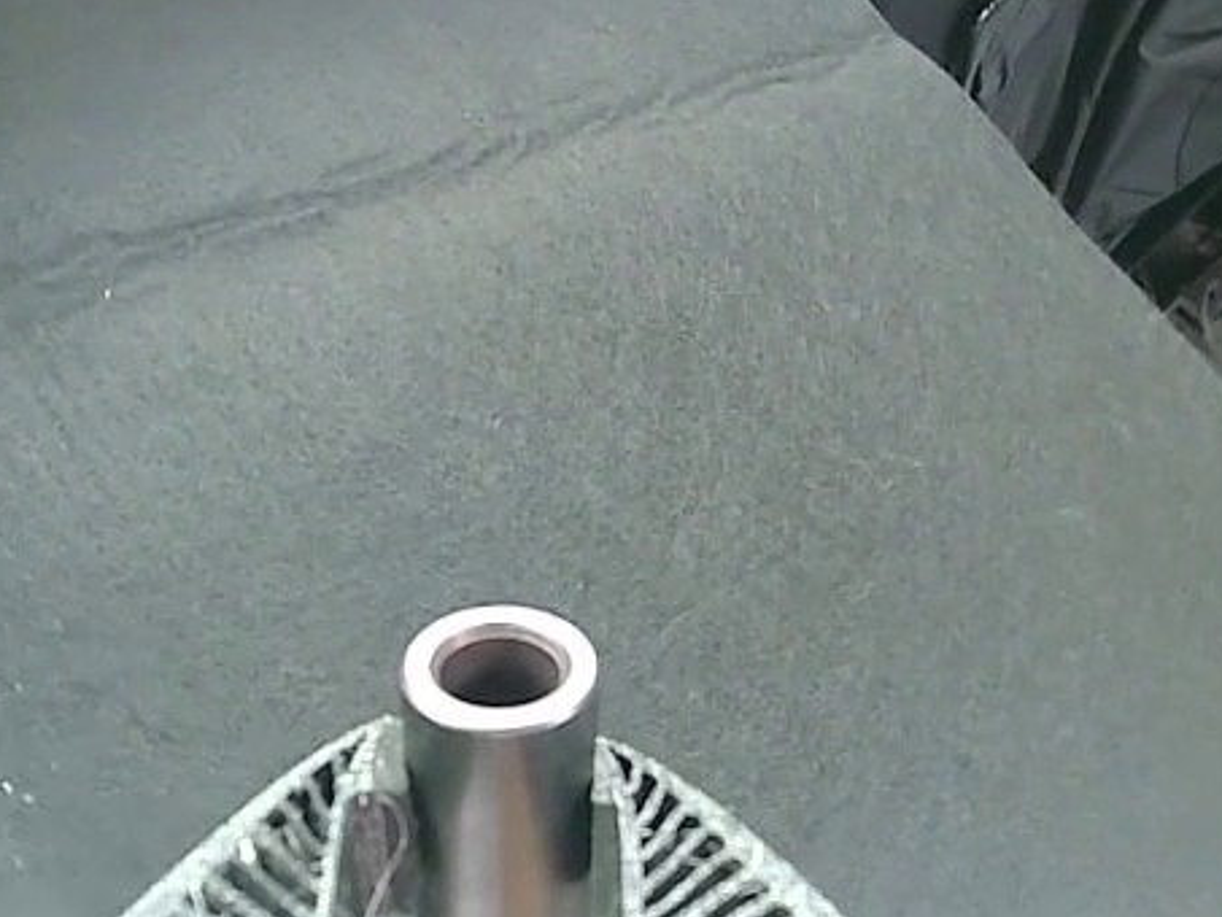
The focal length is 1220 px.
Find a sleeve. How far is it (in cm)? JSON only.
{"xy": [497, 837], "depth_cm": 12.1}
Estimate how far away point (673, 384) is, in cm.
34.4
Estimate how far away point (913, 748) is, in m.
0.31
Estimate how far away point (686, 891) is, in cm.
10.5
